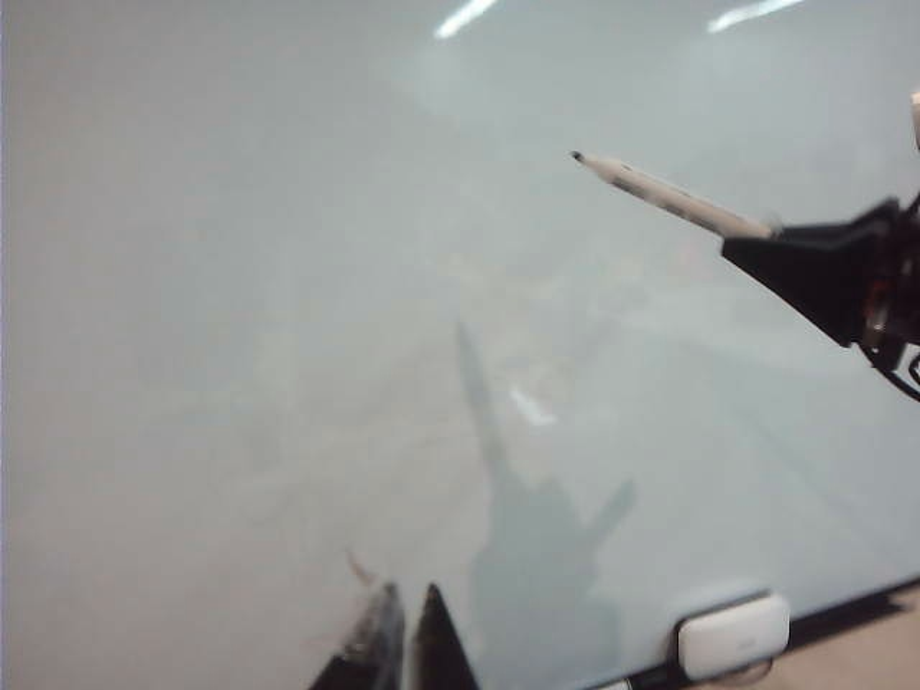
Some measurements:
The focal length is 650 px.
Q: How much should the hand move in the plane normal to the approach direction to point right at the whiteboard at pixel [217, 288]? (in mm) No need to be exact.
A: left: 176mm, down: 110mm
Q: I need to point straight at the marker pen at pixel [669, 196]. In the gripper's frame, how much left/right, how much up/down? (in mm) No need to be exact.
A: right: 120mm, down: 28mm
